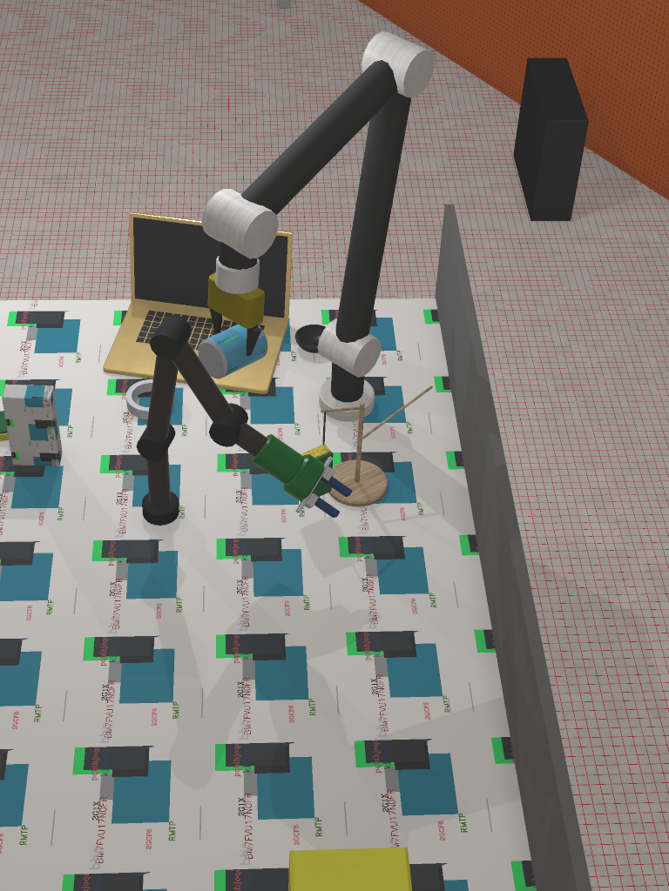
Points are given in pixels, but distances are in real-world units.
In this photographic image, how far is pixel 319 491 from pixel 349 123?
2.281 ft

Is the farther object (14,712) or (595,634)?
(595,634)

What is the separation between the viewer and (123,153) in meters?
4.92

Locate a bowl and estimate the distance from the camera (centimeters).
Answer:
[309,337], 315.0 centimeters

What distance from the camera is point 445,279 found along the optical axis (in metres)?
3.12

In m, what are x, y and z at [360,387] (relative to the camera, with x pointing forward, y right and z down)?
(2.945, 0.053, -0.119)

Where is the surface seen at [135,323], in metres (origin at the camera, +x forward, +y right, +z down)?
(3.154, -0.439, -0.270)

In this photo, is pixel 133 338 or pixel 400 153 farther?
pixel 133 338

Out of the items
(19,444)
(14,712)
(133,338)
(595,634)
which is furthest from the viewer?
(595,634)

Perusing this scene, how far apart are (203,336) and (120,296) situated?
128.9 centimetres

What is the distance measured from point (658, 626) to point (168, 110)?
2705 millimetres

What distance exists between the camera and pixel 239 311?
2.48 m

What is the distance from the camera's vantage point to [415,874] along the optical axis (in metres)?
2.22

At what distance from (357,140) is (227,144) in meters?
0.46

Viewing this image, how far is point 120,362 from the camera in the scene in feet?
10.03

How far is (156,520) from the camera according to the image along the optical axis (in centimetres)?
272.2

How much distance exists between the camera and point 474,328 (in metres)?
2.81

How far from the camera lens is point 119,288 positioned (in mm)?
4374
